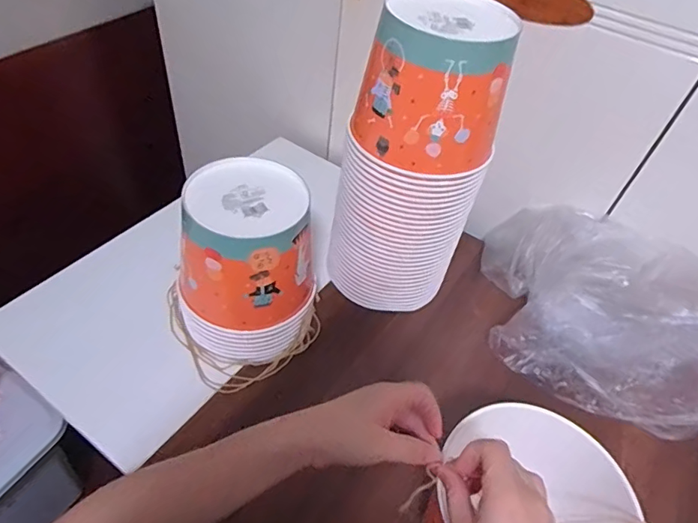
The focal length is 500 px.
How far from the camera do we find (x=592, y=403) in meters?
0.59

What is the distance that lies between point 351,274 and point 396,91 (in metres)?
0.26

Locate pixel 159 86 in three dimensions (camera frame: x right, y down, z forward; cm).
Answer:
(-44.5, -41.0, 115.1)

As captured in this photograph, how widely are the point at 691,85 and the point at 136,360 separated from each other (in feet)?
2.62

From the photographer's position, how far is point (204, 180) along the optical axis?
20.58 inches

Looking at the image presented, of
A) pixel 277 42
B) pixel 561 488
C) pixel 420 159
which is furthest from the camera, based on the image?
pixel 277 42

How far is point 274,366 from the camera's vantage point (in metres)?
0.59

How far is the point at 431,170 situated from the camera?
1.687 feet

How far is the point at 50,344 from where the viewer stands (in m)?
0.65

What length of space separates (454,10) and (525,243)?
0.33m

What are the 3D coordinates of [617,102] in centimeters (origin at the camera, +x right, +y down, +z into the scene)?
(33.2, -19.7, 62.2)

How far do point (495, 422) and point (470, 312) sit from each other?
0.869 feet

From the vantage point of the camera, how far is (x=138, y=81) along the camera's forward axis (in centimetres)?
111.0

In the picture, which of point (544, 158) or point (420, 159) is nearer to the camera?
point (420, 159)

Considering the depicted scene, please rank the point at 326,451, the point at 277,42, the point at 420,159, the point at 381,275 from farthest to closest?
the point at 277,42, the point at 381,275, the point at 420,159, the point at 326,451

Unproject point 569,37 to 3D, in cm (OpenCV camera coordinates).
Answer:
(26.3, -26.8, 60.0)

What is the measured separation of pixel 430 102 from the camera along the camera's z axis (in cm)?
46.6

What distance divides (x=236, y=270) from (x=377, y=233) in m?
0.19

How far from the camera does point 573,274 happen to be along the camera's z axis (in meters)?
0.62

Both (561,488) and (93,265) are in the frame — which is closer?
(561,488)

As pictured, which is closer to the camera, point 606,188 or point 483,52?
point 483,52

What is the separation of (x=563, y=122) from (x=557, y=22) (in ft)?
0.44

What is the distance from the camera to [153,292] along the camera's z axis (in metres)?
0.72
